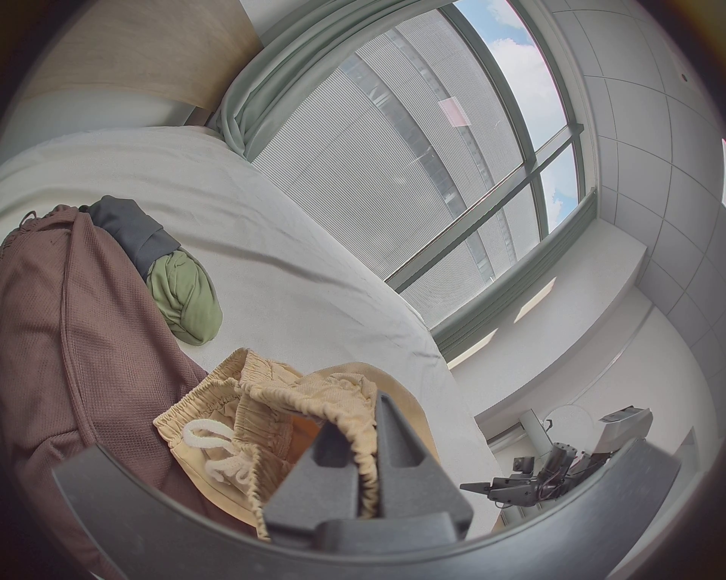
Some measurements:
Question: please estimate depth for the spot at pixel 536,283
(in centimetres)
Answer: 174.1

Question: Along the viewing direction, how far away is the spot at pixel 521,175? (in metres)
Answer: 1.169

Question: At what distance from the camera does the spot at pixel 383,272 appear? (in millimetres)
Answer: 1568

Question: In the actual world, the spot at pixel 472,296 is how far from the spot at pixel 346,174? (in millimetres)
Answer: 1604

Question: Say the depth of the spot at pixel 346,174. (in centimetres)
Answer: 107.2

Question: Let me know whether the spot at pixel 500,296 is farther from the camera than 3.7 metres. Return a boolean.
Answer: False

